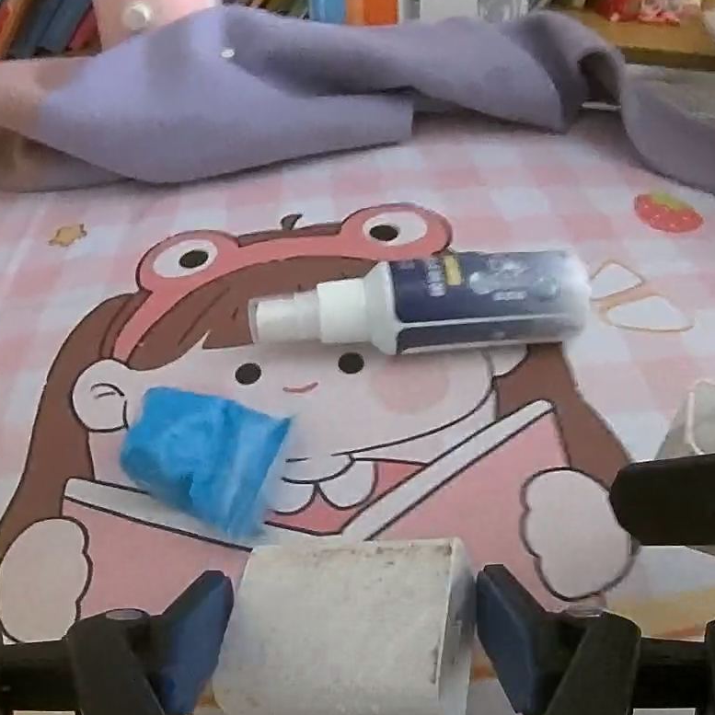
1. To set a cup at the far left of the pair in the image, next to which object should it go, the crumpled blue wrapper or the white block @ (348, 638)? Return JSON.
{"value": "the crumpled blue wrapper"}
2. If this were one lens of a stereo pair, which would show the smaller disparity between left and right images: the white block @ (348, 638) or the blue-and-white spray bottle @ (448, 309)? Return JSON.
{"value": "the blue-and-white spray bottle"}
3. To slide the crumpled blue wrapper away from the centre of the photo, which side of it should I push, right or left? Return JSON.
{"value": "right"}
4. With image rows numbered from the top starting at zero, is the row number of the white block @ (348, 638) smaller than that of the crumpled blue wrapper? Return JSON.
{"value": "no"}
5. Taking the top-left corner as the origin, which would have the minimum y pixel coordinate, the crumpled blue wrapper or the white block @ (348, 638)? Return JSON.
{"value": "the crumpled blue wrapper"}
